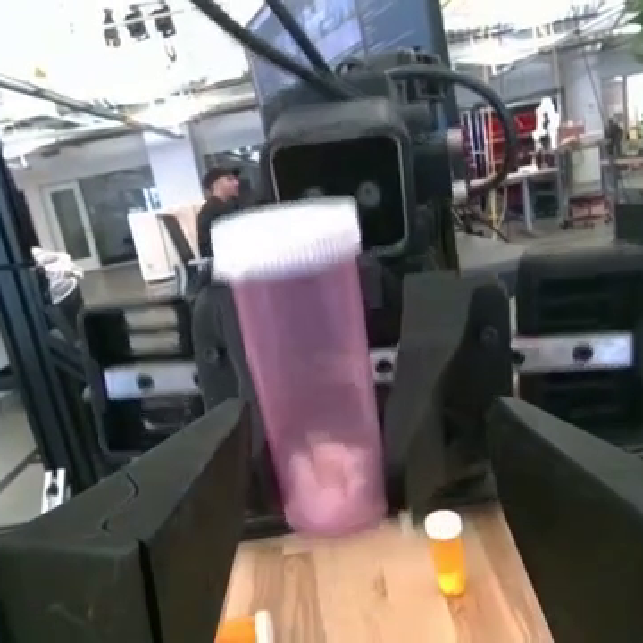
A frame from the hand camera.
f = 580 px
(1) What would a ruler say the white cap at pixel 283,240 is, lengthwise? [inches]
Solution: Maybe 1.0in.
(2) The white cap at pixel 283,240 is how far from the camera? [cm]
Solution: About 9.4cm.
